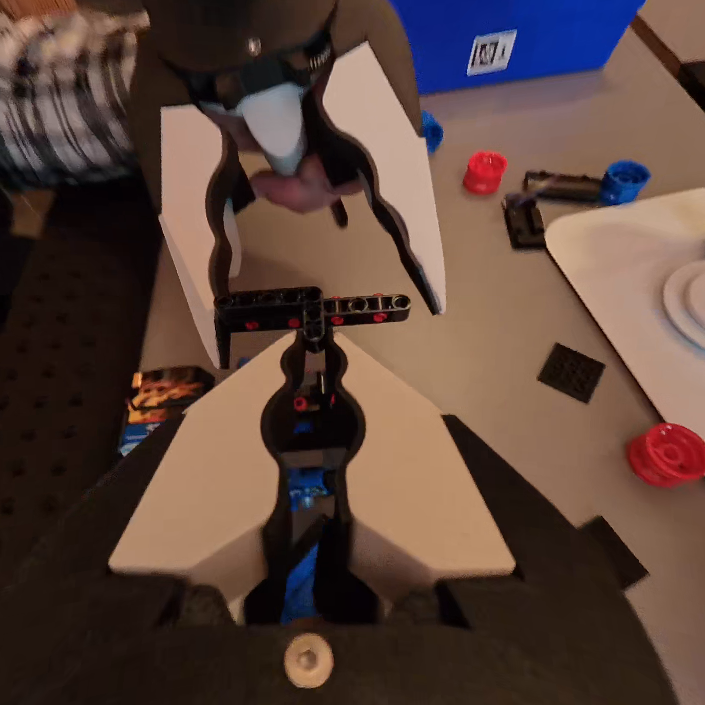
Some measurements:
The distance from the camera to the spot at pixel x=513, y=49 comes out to 0.434 m.
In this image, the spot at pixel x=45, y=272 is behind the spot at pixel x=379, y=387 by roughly 0.193 m.
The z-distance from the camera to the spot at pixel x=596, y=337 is 0.298 m.
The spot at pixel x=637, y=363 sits 0.283 m from the camera.
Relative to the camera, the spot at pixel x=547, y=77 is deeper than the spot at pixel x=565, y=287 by 0.148 m.
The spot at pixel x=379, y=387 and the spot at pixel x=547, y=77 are 0.505 m apart.
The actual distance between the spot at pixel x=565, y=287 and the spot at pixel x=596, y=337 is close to 0.045 m.
